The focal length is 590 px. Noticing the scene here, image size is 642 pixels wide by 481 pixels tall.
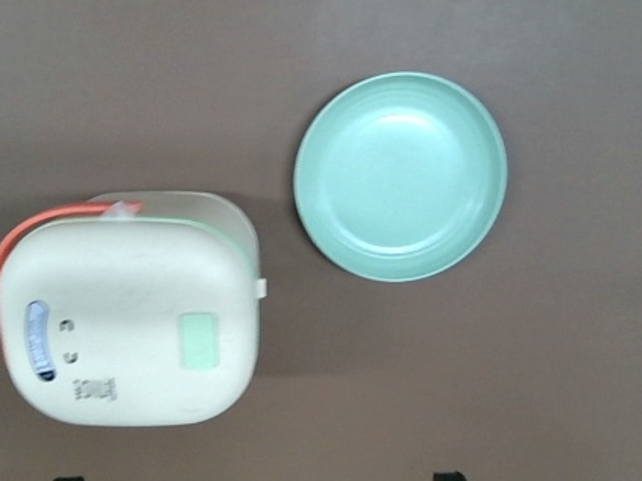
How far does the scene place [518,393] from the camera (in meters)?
0.653

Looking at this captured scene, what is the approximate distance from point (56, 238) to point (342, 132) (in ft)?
0.902

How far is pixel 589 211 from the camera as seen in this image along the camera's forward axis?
0.601m

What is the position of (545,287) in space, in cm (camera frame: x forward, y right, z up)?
(62.1, 23.6, -5.0)

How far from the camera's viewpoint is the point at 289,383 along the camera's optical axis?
0.636m

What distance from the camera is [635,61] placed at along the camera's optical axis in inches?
22.23

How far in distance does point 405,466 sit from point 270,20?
50.4 cm

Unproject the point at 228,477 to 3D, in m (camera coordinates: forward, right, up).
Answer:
(0.665, -0.108, -0.276)

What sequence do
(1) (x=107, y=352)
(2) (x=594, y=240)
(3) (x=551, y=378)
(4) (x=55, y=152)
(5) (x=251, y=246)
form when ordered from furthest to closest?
(3) (x=551, y=378) → (2) (x=594, y=240) → (4) (x=55, y=152) → (5) (x=251, y=246) → (1) (x=107, y=352)

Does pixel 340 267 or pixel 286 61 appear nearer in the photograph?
pixel 286 61

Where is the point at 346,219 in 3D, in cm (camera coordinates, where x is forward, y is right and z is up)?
(58.4, 2.5, 2.1)

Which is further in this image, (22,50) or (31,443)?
(31,443)

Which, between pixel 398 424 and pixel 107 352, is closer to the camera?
pixel 107 352

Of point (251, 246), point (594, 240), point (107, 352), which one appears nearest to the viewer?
point (107, 352)

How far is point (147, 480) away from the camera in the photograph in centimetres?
66.1

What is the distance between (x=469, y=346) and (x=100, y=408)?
1.268 ft

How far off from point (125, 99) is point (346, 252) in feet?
0.845

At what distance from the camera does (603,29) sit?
0.555m

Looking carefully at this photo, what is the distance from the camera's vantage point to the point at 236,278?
420 mm

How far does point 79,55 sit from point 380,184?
0.306 meters

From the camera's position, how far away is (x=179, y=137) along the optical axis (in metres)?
0.561

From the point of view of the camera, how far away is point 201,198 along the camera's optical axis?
1.743 feet

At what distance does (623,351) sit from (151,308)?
51.6 cm
